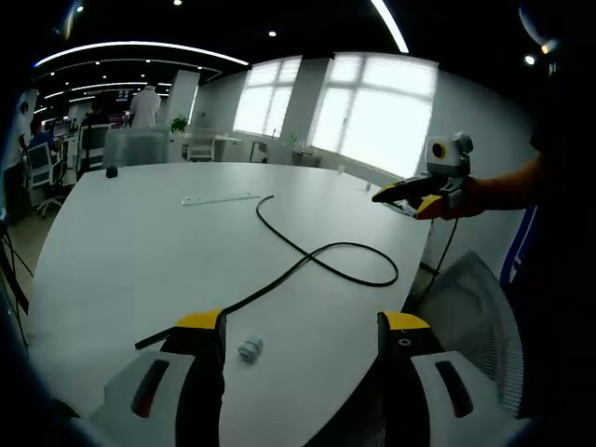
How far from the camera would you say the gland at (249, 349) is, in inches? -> 7.7 in
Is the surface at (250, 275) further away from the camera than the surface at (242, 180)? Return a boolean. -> false
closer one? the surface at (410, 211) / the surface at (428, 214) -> the surface at (428, 214)
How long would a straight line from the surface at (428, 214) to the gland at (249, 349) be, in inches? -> 11.2 in
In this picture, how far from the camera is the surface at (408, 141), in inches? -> 84.3 in
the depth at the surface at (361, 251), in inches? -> 20.5 in
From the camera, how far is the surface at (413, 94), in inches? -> 74.9 in
